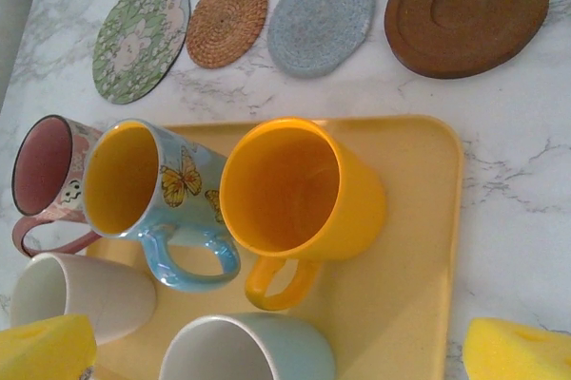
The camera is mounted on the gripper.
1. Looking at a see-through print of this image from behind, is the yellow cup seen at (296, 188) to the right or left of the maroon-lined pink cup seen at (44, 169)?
Left.
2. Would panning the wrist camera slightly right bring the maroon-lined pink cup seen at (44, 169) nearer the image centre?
No.
